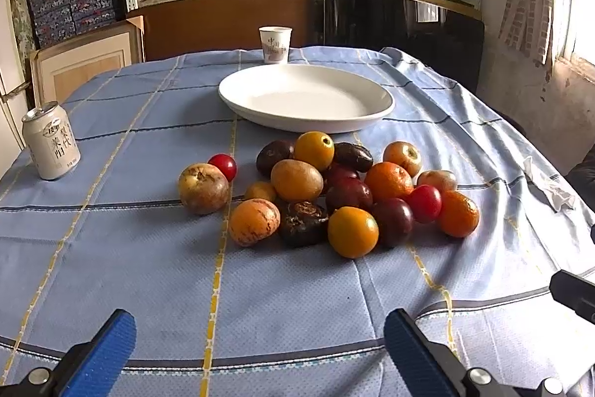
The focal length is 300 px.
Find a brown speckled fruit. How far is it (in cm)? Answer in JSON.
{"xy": [253, 220], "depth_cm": 22.1}
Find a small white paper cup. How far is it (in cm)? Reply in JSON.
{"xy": [276, 39], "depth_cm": 56.6}
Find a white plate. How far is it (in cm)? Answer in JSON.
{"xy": [289, 97], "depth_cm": 44.9}
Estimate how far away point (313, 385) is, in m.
0.146
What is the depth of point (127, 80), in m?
0.596
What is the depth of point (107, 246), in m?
0.245
